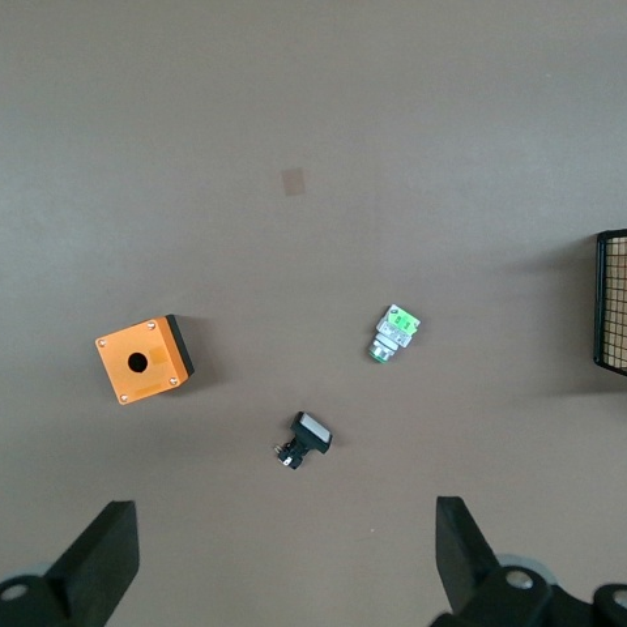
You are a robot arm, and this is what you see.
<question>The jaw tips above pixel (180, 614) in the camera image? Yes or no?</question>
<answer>yes</answer>
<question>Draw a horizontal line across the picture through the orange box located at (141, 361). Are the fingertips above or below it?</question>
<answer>below</answer>
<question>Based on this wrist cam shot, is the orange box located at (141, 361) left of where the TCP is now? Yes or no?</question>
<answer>yes</answer>
